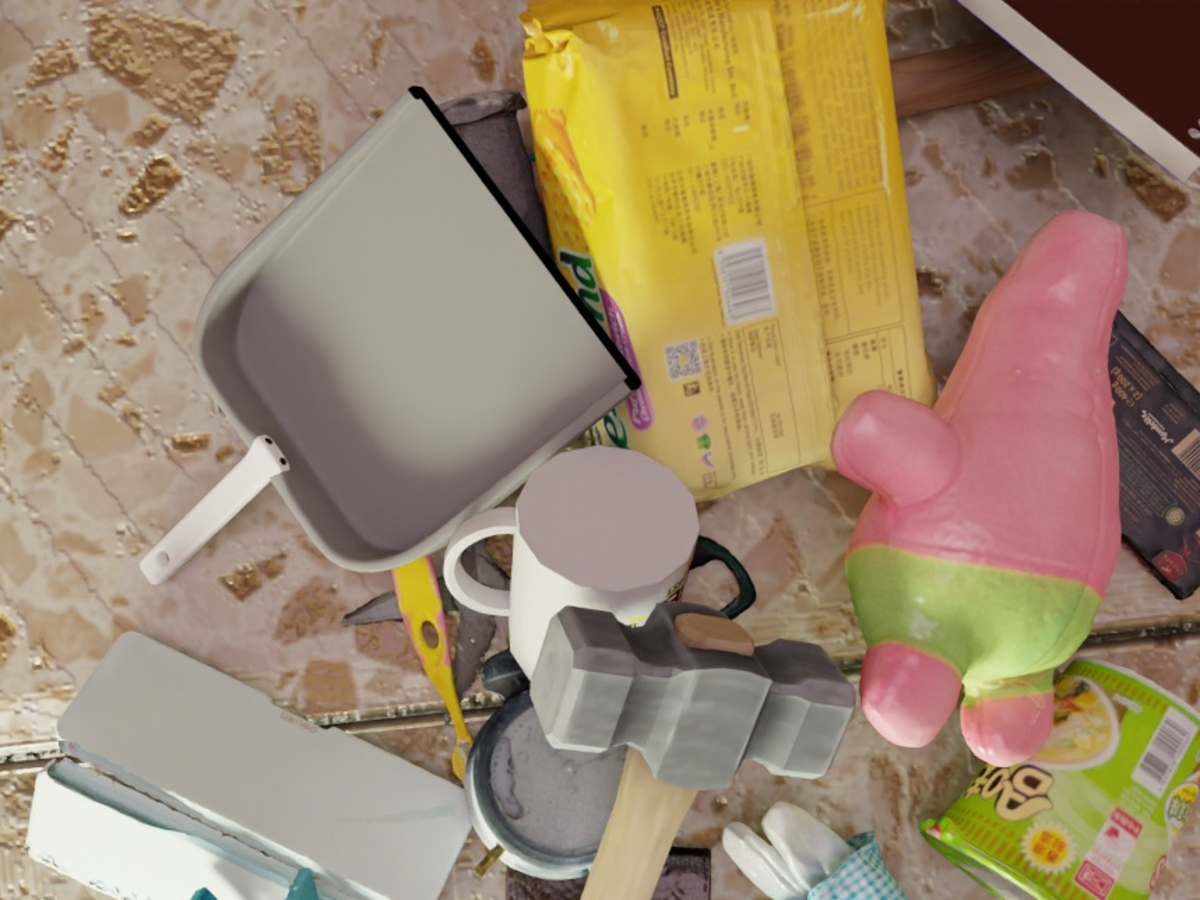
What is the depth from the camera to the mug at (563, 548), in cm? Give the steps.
Edges: (479, 613), (672, 471)
Actual size parallel to the image plane ≈ 10.4 cm
Size in pixels = √((672 - 479)² + (613 - 471)²) = 240 px
Focal length ≈ 1280 px
Depth = focal length × actual size / size in pixels = 1280 × 10.4 / 240 = 55.5 cm
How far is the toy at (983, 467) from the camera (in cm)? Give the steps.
Edges: (1039, 229), (1025, 761)
Actual size parallel to the image plane ≈ 22.4 cm
Size in pixels = √((1039 - 1025)² + (761 - 229)²) = 532 px
Depth = focal length × actual size / size in pixels = 1280 × 22.4 / 532 = 53.9 cm
